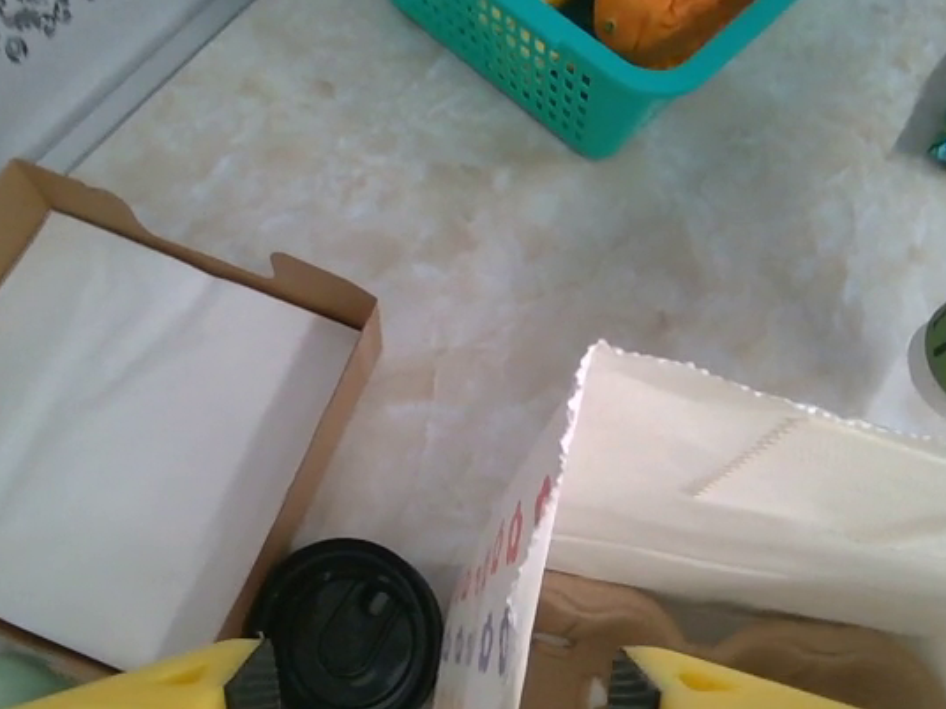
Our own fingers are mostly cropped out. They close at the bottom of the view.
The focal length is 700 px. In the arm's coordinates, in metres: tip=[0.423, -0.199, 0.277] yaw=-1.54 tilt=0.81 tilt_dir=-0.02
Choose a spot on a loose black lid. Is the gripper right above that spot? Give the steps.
Loose black lid: pixel (346, 641)
Spot straight below the gripper: (416, 680)
Offset right in the image ≈ -0.032 m
Offset up in the image ≈ 0.017 m
Image right, in the arm's axes = (cos(yaw), sin(yaw)) = (cos(-1.54), sin(-1.54)) = (0.031, -1.000)
Image up, in the arm's axes = (-sin(yaw), cos(yaw)) = (1.000, 0.031)
Move = offset right × image right + offset up × image up = -0.032 × (0.031, -1.000) + 0.017 × (1.000, 0.031) = (0.016, 0.033) m
New position = tip + move = (0.423, -0.199) + (0.016, 0.033) = (0.439, -0.166) m
Distance to move = √(0.016² + 0.033²) = 0.037 m
Lined up (within 0.02 m)? 0.037 ≥ 0.02, so no
